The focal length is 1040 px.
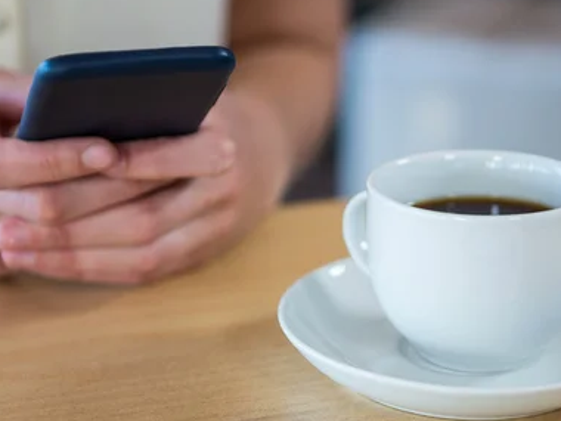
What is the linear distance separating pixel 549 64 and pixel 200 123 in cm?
157

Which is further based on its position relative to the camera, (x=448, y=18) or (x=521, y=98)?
(x=448, y=18)

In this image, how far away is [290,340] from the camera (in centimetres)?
52

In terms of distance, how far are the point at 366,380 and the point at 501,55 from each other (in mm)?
1772

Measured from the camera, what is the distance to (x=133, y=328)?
0.60 m

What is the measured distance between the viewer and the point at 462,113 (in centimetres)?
213

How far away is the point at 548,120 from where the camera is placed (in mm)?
2049

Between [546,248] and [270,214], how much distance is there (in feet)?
1.14

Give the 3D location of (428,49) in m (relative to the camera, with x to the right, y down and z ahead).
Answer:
(0.32, -0.34, 2.22)

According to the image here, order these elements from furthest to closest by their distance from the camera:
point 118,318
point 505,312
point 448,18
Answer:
point 448,18 → point 118,318 → point 505,312

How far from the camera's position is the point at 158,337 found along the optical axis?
588 millimetres

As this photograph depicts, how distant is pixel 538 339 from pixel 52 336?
273 millimetres

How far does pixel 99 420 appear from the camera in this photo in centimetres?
49

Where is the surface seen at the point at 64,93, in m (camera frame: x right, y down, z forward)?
(-0.11, -0.06, 0.54)

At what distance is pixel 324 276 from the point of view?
1.98 feet

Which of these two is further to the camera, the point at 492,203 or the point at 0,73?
the point at 0,73

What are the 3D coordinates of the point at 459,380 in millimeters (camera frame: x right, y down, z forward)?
(88, 83, 502)

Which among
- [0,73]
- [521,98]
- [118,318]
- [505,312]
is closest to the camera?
[505,312]

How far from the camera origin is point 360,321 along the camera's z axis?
573 mm

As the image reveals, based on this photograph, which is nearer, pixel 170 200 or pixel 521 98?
pixel 170 200

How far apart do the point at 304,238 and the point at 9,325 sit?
22 centimetres

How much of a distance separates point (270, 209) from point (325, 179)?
211cm

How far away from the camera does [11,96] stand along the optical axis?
70 cm
